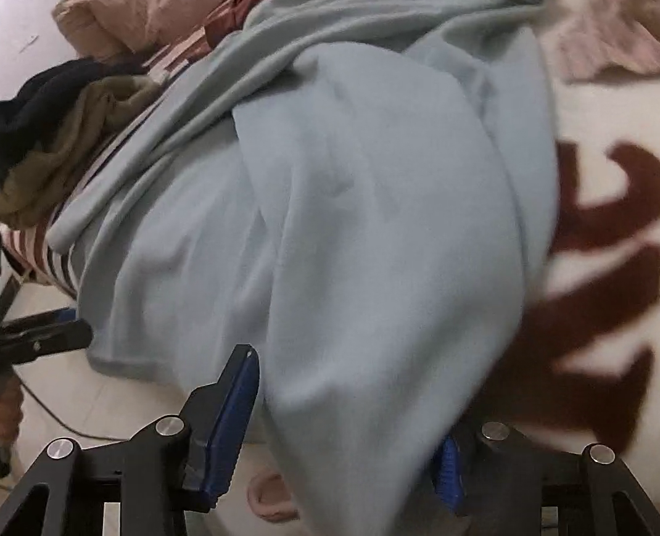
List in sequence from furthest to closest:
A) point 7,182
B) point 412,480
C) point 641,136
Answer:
point 7,182 > point 641,136 > point 412,480

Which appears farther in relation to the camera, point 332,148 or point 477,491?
point 332,148

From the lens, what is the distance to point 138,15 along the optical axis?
62.7 cm

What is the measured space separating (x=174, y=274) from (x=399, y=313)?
12.9 centimetres

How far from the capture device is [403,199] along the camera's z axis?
0.112 metres

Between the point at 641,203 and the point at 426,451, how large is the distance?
10.1cm

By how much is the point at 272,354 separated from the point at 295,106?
0.125 m

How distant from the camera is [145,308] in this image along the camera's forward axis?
0.195 m

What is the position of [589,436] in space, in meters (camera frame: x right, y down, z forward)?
(0.071, 0.046, 0.078)

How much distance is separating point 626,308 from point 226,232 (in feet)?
0.516

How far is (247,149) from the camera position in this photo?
172mm

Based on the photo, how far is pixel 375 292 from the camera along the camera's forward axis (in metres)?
0.104

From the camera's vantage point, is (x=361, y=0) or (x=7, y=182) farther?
(x=7, y=182)

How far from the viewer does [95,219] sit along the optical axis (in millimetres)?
230

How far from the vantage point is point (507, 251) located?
97 millimetres

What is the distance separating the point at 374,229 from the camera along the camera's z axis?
11.3cm

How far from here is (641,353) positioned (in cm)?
7.6

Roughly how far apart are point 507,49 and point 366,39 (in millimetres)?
84

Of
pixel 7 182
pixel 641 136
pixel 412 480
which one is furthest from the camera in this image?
pixel 7 182

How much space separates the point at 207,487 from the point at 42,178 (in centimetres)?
45.3

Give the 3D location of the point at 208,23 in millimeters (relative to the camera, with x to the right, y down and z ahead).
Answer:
(-155, -314, 397)

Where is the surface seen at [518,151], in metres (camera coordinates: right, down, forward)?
(0.067, -0.041, 0.118)
